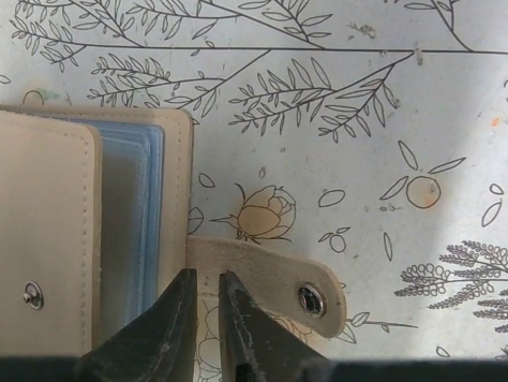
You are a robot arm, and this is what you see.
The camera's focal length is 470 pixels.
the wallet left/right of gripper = left
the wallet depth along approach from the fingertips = 9 mm
